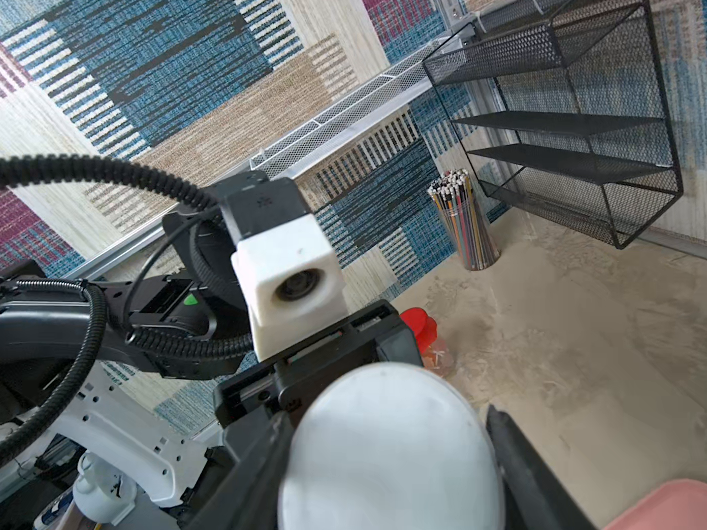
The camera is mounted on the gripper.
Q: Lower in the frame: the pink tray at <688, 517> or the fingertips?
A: The pink tray at <688, 517>
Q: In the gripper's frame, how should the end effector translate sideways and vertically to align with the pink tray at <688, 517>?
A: Right by 0.267 meters, then down by 0.255 meters
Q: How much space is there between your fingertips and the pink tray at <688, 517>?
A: About 0.385 meters
